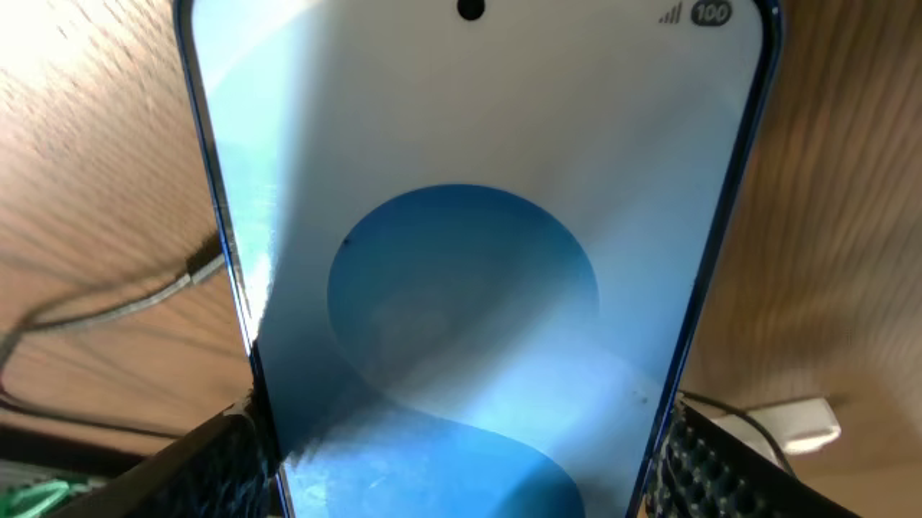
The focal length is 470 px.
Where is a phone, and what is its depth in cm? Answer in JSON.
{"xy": [476, 153], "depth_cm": 6.7}
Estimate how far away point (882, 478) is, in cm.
66.6
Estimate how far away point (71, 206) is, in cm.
15.4
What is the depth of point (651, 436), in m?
0.09
